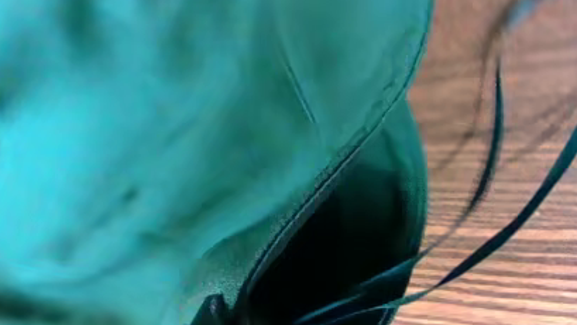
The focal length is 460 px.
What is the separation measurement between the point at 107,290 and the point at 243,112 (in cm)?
16.6

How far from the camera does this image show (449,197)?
158mm

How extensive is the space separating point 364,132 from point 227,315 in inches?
3.71

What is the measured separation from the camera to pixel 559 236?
0.146 meters

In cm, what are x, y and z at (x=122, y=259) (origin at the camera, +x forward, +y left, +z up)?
(26.0, 9.7, -5.6)

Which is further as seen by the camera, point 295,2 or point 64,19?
point 64,19

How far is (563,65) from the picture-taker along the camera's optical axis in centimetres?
13.0

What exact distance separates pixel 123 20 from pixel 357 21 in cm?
10.6

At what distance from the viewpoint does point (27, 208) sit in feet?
0.954

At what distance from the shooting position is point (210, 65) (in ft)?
0.597

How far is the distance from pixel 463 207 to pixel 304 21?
0.081 metres

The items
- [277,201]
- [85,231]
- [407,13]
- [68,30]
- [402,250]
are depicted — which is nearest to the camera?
[407,13]

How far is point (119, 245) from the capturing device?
257 mm

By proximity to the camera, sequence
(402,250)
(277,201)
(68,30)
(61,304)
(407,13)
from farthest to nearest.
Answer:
(61,304)
(68,30)
(277,201)
(402,250)
(407,13)

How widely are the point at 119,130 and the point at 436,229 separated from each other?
15.3 centimetres

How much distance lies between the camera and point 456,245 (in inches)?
6.39

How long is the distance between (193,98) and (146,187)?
6.2 centimetres

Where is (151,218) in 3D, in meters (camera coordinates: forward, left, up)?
(0.235, 0.072, -0.029)

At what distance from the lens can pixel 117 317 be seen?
280mm

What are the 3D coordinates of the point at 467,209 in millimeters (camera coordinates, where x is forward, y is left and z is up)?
(156, -58, -15)

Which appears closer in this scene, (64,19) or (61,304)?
(64,19)

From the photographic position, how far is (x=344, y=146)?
167 mm

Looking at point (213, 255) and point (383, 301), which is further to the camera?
point (213, 255)
